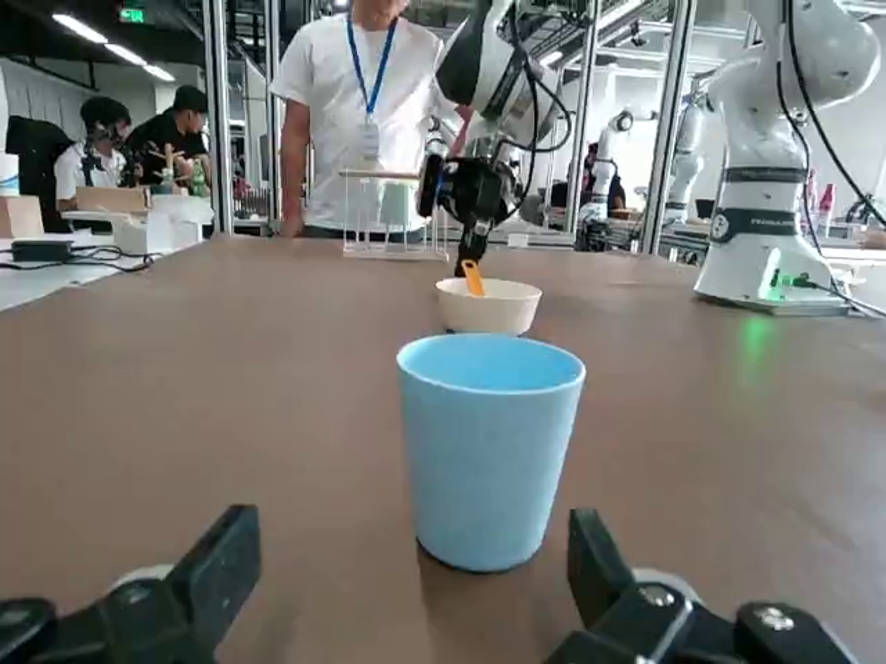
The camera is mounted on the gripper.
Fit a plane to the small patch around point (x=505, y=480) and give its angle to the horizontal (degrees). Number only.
81

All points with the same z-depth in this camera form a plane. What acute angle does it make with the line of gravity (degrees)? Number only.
15

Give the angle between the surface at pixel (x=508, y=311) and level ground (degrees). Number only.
80

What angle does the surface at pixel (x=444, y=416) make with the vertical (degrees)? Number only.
11

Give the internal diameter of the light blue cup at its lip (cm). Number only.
6.9

